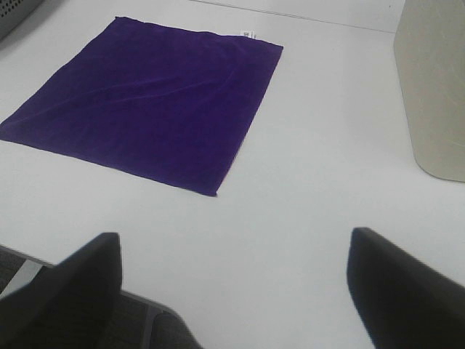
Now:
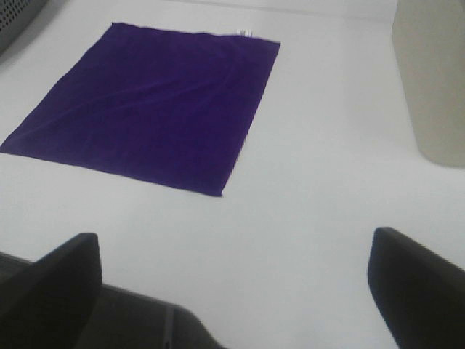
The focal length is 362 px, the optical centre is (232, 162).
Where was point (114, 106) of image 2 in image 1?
[113, 99]
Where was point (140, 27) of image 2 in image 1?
[144, 22]
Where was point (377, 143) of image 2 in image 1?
[375, 151]
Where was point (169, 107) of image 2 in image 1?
[168, 104]
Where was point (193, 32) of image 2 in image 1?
[197, 31]
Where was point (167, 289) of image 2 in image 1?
[156, 286]
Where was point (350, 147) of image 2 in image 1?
[348, 154]
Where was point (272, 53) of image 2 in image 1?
[275, 56]
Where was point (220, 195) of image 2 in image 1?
[215, 194]
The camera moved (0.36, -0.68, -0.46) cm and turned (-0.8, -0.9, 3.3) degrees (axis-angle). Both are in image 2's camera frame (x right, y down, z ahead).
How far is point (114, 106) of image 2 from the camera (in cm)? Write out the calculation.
In image 1: (113, 99)
Lens distortion: small
Without the rotation = (113, 99) rotated by (0.8, 0.9, -3.3) degrees = (115, 101)
Disparity in y = 101 - 106 = -5 px, too small to triangulate
Depth ≈ 54.6 cm
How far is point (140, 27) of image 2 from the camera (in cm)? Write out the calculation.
In image 1: (144, 22)
Lens distortion: small
Without the rotation = (144, 22) rotated by (0.8, 0.9, -3.3) degrees = (141, 22)
Disparity in y = 22 - 27 = -5 px, too small to triangulate
Depth ≈ 67.0 cm
